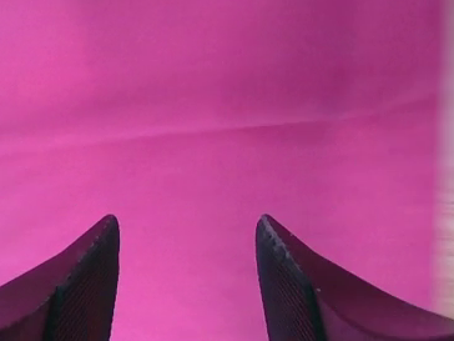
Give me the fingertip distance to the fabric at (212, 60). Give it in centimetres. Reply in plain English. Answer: 7.5 centimeters away.
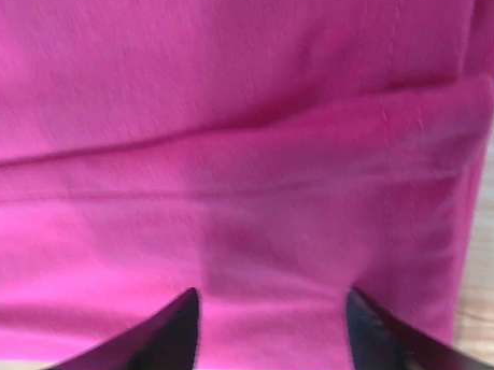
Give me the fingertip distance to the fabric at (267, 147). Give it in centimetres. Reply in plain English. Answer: 5.9 centimeters away.
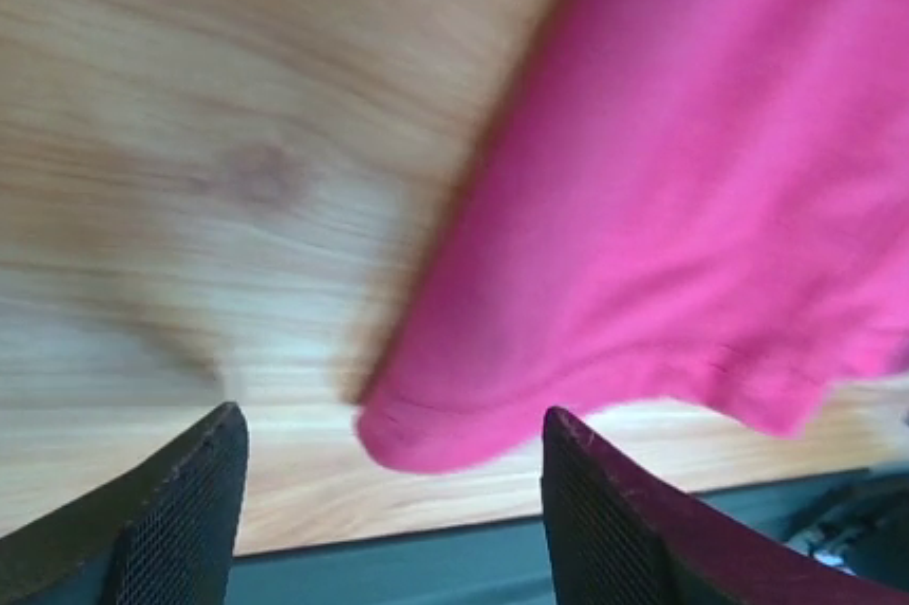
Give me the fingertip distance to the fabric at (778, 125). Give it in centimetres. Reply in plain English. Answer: 8.8 centimeters away.
